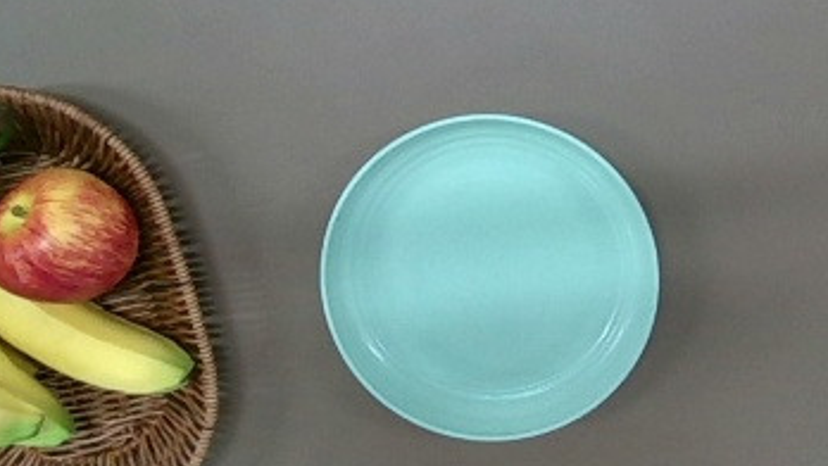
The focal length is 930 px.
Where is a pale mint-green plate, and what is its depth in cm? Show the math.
Position in the image: (486, 274)
Opposite edges: (320, 278), (660, 278)
Span in the image = 660 - 320 = 340 px
Actual span ≈ 20.0 cm
Distance from the camera = focal length · actual span / span in the image = 930 · 20.0 / 340 = 54.7 cm
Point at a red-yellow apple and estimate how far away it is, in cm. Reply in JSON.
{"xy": [60, 234], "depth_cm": 48.9}
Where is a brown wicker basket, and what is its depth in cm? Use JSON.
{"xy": [151, 414], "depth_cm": 57.0}
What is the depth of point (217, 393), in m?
0.55
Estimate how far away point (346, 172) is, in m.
0.56
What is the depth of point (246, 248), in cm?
56.3
